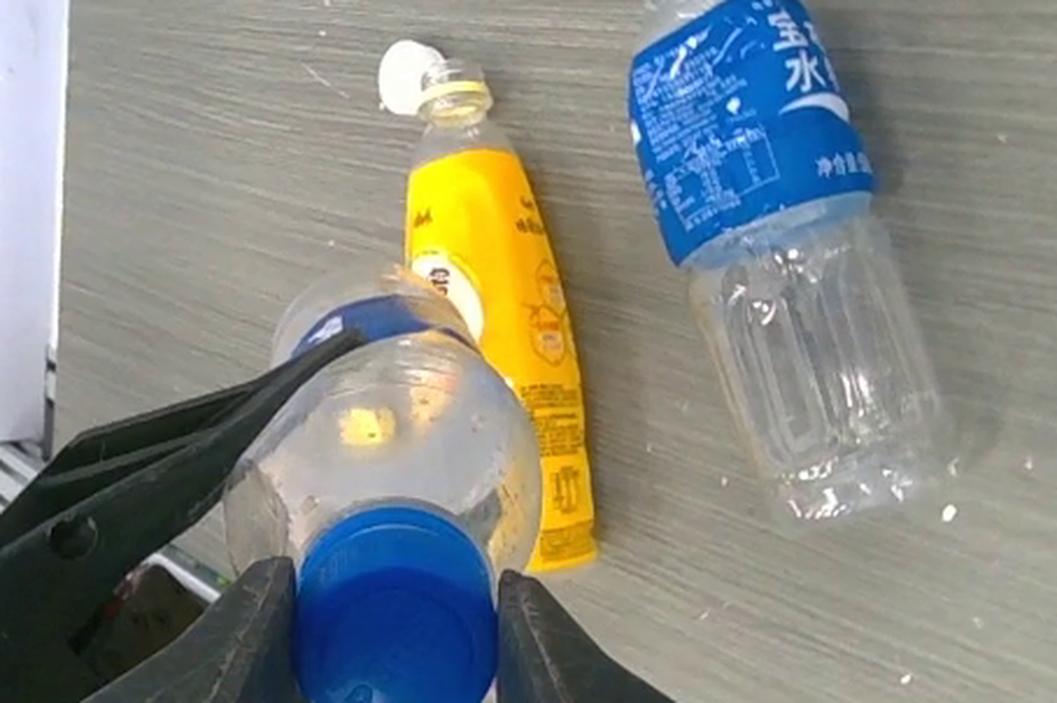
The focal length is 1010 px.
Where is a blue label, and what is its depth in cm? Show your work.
Pixel: (748, 143)
Opposite edges: (696, 20), (771, 213)
Size in pixels = √((771 − 696)² + (213 − 20)²) = 207 px
Physical size ≈ 6.6 cm
Depth = focal length × physical size ÷ size in pixels = 1010 × 6.6 ÷ 207 = 32.2 cm
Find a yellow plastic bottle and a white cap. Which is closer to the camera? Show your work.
Yellow plastic bottle: pixel (473, 231), depth ≈ 40.1 cm
White cap: pixel (413, 57), depth ≈ 44.2 cm
Comparison: 40.1 < 44.2
Answer: yellow plastic bottle
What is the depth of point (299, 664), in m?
0.14
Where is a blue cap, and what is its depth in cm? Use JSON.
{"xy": [392, 636], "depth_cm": 13.9}
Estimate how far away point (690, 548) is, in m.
0.41
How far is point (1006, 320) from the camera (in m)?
0.32
